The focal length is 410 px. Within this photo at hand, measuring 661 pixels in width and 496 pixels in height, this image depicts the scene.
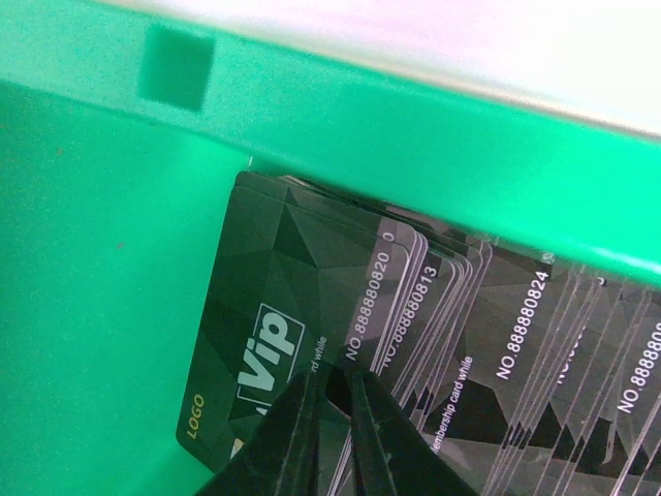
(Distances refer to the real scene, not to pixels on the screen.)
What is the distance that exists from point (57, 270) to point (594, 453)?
0.125 metres

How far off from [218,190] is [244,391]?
0.056 metres

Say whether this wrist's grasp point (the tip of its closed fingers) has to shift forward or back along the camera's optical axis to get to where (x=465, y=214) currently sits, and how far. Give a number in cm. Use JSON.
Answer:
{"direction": "back", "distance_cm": 5.9}

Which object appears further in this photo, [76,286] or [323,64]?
[76,286]

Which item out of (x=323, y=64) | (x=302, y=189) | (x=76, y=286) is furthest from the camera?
(x=302, y=189)

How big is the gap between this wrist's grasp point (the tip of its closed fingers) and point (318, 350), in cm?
1.2

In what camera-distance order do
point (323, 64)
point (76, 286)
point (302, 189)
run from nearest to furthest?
point (323, 64), point (76, 286), point (302, 189)

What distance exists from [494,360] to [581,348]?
0.066 ft

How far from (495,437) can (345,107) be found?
0.094 m

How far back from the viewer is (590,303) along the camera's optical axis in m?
0.090

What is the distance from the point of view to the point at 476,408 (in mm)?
97

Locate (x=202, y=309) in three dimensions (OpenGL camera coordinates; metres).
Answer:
(-0.036, -0.017, -0.116)

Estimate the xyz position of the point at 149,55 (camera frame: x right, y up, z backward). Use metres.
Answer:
(-0.018, 0.020, -0.041)

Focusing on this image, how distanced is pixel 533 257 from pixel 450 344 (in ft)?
0.089

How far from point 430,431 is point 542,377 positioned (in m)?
0.030

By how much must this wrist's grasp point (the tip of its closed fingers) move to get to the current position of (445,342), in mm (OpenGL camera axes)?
(27, 13, 0)

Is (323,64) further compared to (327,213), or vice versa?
(327,213)

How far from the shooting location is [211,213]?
106 mm

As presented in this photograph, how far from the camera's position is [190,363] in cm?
12.0

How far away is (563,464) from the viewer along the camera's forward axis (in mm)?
98

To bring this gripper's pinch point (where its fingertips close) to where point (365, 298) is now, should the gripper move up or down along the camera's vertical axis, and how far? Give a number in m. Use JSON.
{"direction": "up", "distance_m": 0.023}

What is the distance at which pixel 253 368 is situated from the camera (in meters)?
0.110

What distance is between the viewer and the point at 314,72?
1.47 inches

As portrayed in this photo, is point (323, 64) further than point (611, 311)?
No

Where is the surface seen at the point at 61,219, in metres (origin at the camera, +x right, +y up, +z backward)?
(-0.047, 0.005, -0.071)

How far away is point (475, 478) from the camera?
0.101 meters

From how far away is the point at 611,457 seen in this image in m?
0.096
